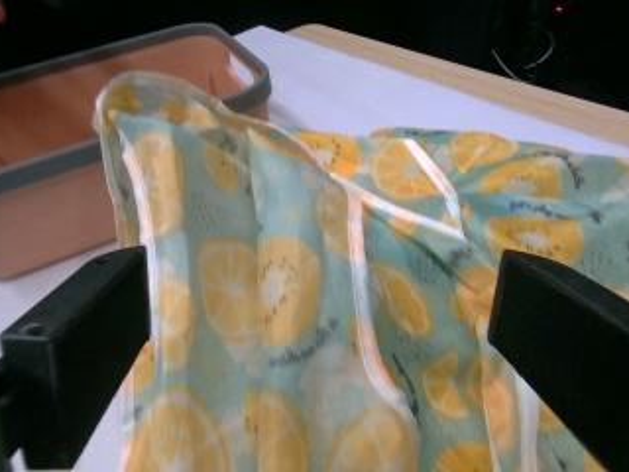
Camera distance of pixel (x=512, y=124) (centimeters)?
Around 40.0cm.
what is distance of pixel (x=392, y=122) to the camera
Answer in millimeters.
It's 422mm away.
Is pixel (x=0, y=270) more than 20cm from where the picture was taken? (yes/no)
yes
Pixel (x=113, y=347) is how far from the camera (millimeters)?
The depth is 73mm.
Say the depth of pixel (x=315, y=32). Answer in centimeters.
About 66.8cm from the camera.
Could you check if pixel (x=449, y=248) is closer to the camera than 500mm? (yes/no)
yes
